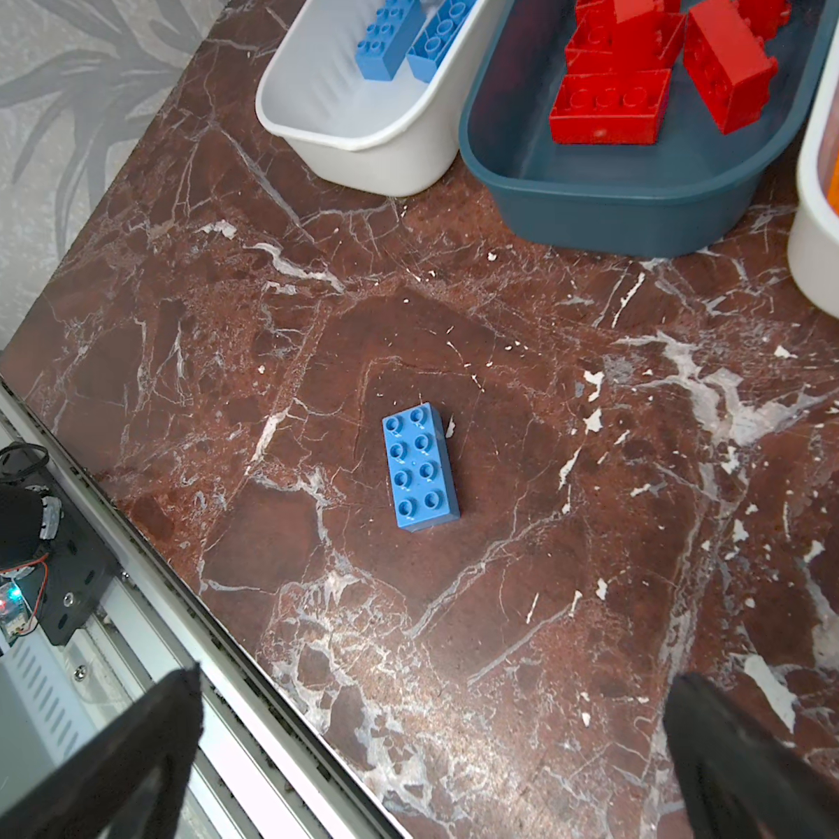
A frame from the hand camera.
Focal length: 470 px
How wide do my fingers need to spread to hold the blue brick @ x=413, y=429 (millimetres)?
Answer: 34 millimetres
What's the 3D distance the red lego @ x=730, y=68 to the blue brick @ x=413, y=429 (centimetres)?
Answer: 25.0 centimetres
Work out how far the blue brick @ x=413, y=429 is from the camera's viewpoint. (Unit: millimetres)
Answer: 279 millimetres
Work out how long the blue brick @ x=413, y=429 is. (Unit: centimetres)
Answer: 6.4 centimetres
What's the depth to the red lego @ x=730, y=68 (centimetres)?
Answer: 25.1 centimetres
